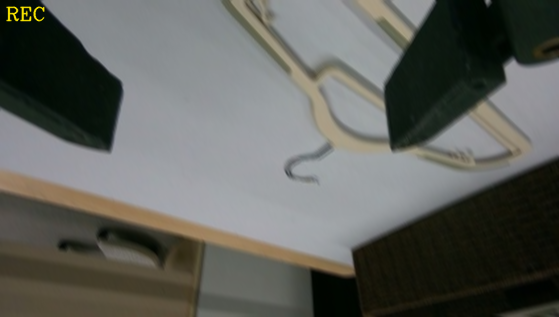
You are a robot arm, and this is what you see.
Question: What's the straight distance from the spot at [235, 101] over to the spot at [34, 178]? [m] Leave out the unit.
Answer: 0.32

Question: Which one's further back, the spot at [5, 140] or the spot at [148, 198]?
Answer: spot at [148, 198]

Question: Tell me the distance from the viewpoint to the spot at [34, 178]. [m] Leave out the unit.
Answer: 0.39

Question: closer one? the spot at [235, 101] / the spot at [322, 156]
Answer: spot at [235, 101]

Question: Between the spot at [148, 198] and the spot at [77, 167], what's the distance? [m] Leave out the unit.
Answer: 0.09

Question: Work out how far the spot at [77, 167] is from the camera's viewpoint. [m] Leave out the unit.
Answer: 0.34

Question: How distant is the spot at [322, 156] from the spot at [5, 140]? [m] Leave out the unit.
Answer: 0.35

